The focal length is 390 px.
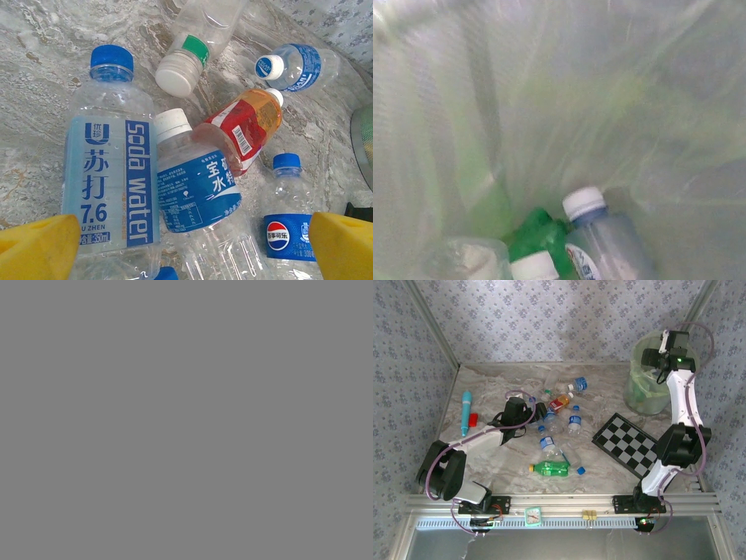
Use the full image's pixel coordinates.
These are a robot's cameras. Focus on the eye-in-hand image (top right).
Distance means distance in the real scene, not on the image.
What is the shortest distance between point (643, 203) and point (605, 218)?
3.2 cm

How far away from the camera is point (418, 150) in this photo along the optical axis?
0.18 meters

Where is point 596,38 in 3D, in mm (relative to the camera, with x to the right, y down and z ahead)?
(17, -47, 188)

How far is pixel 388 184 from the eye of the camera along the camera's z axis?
0.562 feet

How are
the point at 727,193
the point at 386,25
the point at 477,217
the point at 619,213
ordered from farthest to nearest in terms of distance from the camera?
the point at 619,213 → the point at 477,217 → the point at 727,193 → the point at 386,25

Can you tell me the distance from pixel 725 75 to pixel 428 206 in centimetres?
16.9

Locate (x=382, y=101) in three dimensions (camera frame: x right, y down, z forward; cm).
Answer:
(-7.1, -1.6, 15.1)

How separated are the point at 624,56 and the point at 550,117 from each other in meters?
0.06

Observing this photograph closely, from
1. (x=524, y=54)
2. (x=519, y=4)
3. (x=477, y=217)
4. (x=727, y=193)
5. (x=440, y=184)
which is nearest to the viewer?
(x=519, y=4)

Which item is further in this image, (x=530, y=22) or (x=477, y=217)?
(x=477, y=217)

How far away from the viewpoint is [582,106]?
22.7 cm

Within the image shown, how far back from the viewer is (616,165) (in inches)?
10.87

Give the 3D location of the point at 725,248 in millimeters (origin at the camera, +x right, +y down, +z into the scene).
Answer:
(104, 68, 248)

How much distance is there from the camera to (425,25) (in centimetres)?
15.0

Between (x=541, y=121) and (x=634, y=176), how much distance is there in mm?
85

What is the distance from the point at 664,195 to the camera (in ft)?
0.88

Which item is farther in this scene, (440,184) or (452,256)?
(452,256)

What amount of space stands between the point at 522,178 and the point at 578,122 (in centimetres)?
7.0

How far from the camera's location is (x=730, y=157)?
0.22 metres

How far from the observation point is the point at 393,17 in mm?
140

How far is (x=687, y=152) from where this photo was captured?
23.8 cm
